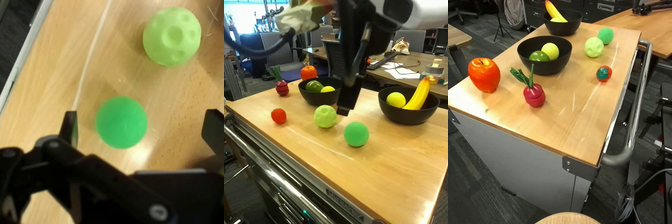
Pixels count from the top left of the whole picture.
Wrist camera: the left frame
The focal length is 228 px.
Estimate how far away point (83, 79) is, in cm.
27.0
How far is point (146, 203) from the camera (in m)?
0.068
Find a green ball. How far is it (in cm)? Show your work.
Location: (121, 122)
Endpoints: (109, 99), (133, 146)
Size in pixels = √((133 - 109)² + (146 - 99)²) = 53 px
Real size ≈ 5.6 cm
Distance = focal length · real size / size in pixels = 228 · 5.6 / 53 = 24.1 cm
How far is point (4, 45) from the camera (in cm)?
96.7
